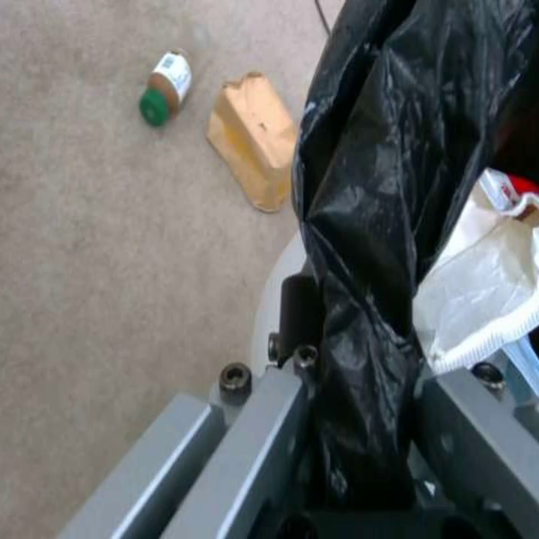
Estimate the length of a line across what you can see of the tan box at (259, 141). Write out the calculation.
Real size ≈ 12.0 cm
Edge pixels: (227, 163), (293, 119)
Size in pixels = √((293 - 227)² + (163 - 119)²) = 79 px
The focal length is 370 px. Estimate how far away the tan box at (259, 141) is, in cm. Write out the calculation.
Depth = focal length × real size / size in pixels = 370 × 12.0 / 79 = 56.2 cm
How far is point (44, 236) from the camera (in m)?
0.439
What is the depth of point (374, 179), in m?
0.089
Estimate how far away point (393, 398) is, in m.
0.087
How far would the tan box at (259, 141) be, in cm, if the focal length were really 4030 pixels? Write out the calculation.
Depth = focal length × real size / size in pixels = 4030 × 12.0 / 79 = 612.2 cm
